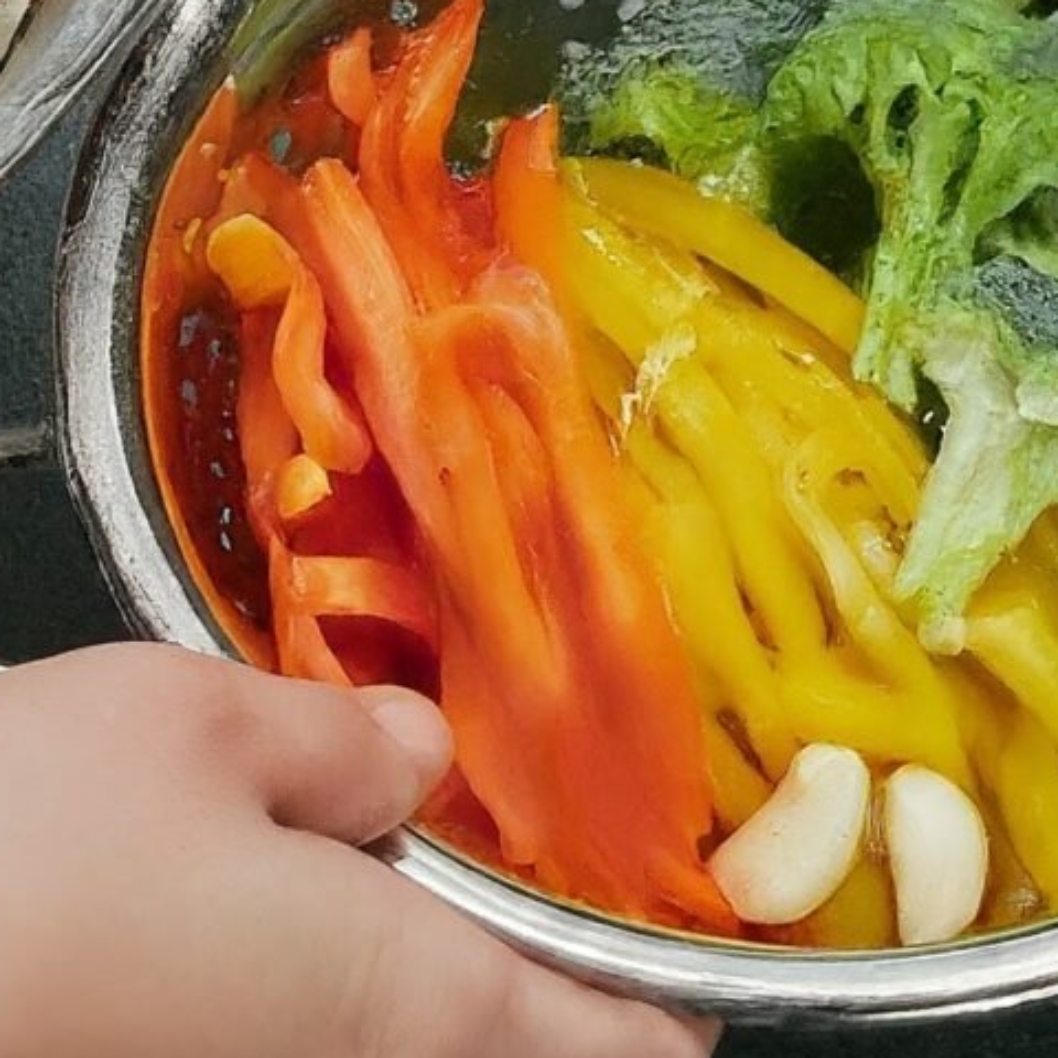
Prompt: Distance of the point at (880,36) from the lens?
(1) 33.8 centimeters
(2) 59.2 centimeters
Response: 2

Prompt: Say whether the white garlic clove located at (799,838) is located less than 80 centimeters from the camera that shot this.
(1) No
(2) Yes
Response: 2

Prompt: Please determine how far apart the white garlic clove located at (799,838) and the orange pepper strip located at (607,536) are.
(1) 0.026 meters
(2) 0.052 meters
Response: 2

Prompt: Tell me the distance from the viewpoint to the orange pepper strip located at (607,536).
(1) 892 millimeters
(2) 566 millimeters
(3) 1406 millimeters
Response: 2

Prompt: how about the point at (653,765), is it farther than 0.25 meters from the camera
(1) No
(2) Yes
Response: 2

